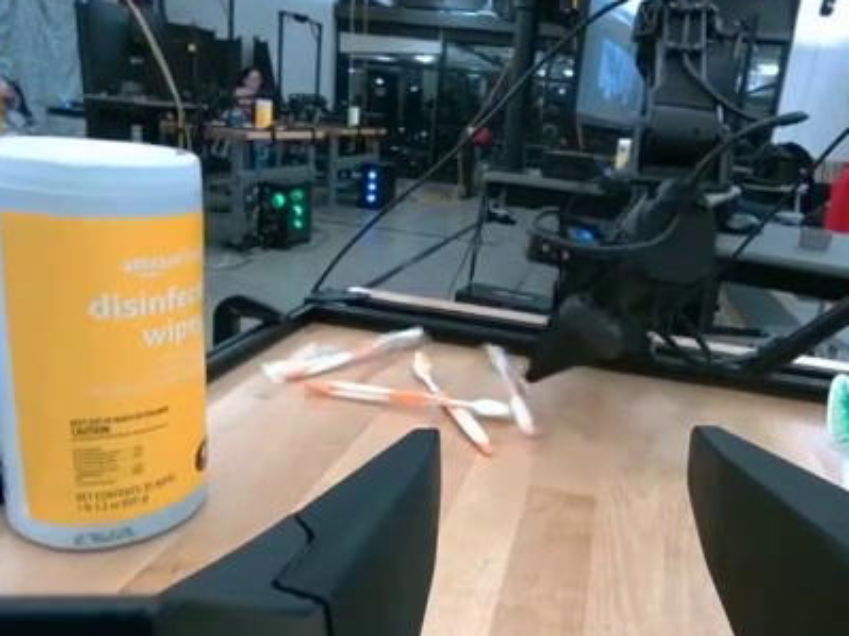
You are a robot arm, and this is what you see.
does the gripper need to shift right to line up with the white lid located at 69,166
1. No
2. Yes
1. No
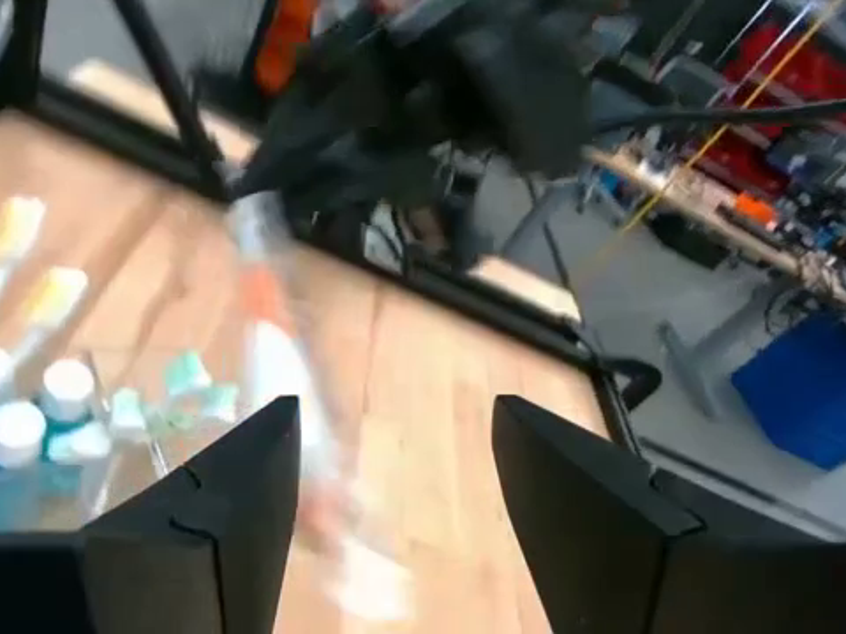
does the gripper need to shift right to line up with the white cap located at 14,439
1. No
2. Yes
1. No
